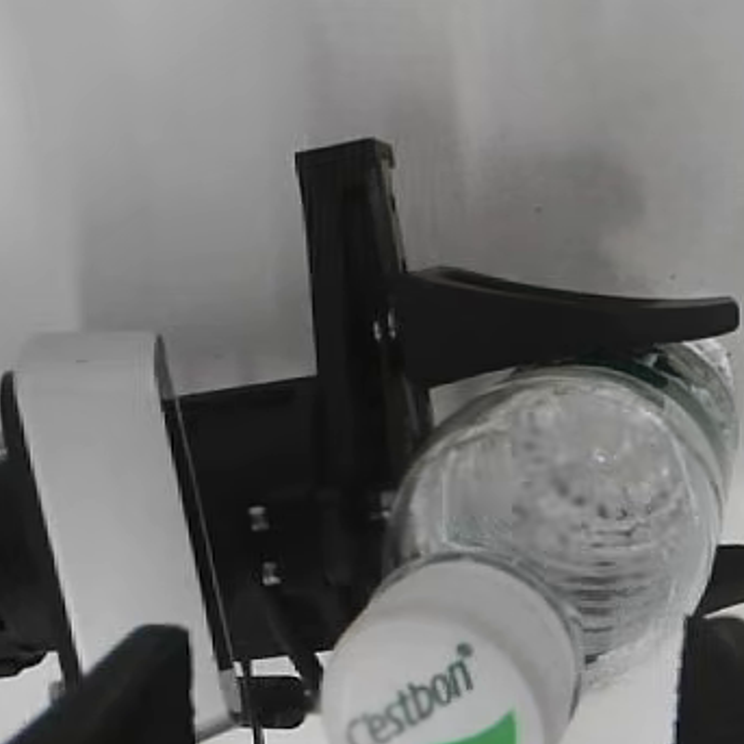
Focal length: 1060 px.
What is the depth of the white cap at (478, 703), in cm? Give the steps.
Physical size ≈ 3.0 cm
Edges: (342, 636), (556, 742)
Size in the image = √((556 - 342)² + (742 - 636)²) = 239 px
Distance from the camera = focal length × physical size / size in the image = 1060 × 3.0 / 239 = 13.3 cm
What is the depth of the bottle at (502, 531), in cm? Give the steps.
Physical size ≈ 5.3 cm
Edges: (418, 456), (640, 654)
Size in the image = √((640 - 418)² + (654 - 456)²) = 297 px
Distance from the camera = focal length × physical size / size in the image = 1060 × 5.3 / 297 = 18.9 cm
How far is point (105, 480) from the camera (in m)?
0.17
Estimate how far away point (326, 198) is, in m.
0.23
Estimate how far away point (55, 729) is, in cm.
9.3
